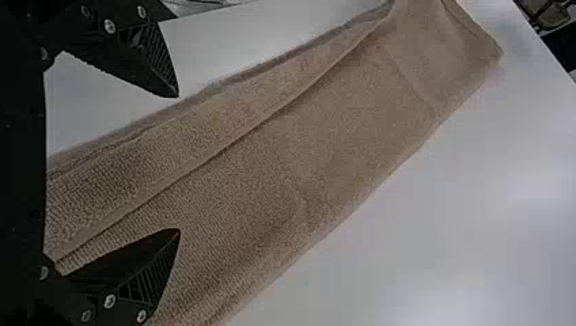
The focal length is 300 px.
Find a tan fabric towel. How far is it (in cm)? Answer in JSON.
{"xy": [246, 167], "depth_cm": 22.9}
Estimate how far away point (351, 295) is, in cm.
23.4
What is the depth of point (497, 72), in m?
0.435
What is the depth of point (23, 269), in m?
0.089
